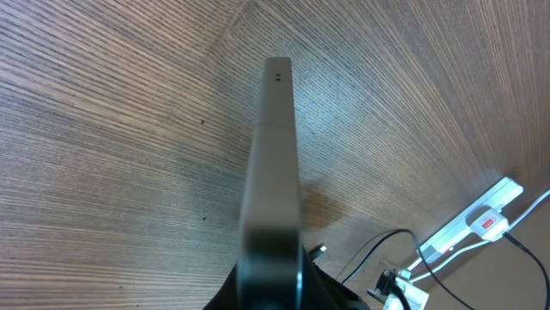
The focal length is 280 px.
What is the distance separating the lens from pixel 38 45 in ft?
0.40

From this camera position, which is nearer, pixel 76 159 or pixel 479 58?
pixel 76 159

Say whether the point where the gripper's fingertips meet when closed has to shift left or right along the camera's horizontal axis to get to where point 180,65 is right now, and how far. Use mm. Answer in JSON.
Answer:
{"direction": "left", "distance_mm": 51}

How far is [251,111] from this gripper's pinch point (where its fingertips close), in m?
0.11

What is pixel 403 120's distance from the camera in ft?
0.85

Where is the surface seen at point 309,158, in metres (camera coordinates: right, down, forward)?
(0.029, 0.002, 0.241)

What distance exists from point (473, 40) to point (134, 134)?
273mm

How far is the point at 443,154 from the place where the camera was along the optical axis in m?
0.33

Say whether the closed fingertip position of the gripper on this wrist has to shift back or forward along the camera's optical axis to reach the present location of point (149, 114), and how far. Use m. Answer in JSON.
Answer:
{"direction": "forward", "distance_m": 0.066}

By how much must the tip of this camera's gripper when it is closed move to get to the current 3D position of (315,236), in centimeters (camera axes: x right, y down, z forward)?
(4.9, 6.2, 23.6)

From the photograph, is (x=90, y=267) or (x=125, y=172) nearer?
(x=125, y=172)

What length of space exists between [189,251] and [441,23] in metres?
0.28

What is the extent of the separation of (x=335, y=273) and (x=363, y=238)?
8.5 cm

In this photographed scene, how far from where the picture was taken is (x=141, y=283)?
25.4 centimetres

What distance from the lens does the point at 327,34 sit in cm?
17.6

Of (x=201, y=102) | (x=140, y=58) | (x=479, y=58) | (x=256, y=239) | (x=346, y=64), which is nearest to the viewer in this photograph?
(x=256, y=239)

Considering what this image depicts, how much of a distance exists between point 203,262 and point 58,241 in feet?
0.40

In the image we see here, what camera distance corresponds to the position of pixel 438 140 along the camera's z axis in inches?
12.21

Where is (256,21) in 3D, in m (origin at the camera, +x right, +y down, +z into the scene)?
(-0.011, -0.074, 0.153)

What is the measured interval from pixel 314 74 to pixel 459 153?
0.27 meters

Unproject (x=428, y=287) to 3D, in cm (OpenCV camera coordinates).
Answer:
(44.9, 38.5, 81.0)

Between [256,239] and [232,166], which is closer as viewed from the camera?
[256,239]

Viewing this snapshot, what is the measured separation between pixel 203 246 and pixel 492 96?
13.38 inches

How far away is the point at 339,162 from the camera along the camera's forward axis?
0.26 meters

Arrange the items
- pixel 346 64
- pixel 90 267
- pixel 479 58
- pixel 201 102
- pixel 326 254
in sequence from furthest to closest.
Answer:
pixel 326 254
pixel 479 58
pixel 90 267
pixel 346 64
pixel 201 102

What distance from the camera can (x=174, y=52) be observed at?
0.15m

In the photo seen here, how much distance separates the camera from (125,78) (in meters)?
0.14
